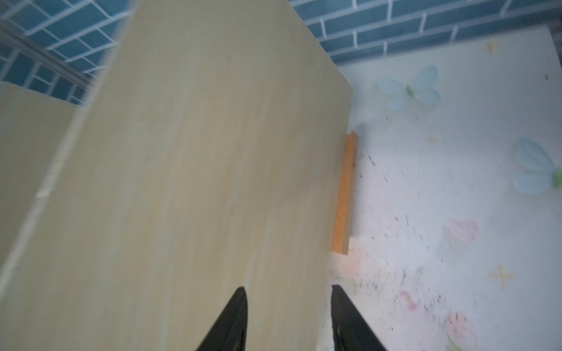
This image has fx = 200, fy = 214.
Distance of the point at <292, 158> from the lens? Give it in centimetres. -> It's 24.5 cm away.
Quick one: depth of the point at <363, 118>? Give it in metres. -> Depth: 0.404 m.
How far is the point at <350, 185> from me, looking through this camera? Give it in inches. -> Maybe 12.6 in.
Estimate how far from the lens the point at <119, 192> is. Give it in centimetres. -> It's roughly 13.0 cm from the lens.
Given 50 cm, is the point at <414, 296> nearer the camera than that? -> Yes
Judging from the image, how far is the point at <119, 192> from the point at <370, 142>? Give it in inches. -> 15.1 in or so.
